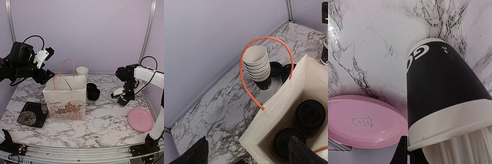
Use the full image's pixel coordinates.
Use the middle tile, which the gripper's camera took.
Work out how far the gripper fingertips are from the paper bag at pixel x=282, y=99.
Approximately 5.9 in.

